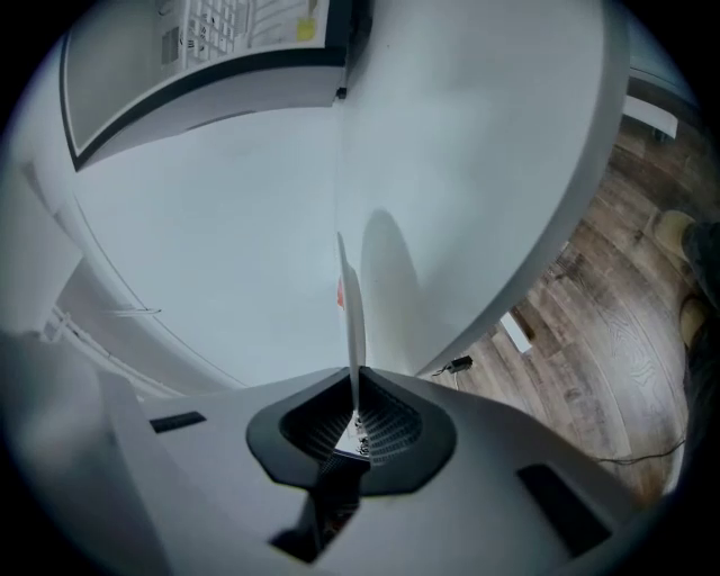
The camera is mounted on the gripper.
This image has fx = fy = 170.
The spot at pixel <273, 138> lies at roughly 0.38m from the camera.
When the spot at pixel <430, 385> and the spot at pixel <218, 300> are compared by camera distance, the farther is the spot at pixel <218, 300>.
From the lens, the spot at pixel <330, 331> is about 1.22m away.
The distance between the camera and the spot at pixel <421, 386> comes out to 0.08m.
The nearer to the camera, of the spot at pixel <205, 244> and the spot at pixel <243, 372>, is the spot at pixel <205, 244>.
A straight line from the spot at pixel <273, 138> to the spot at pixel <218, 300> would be 0.86m long.
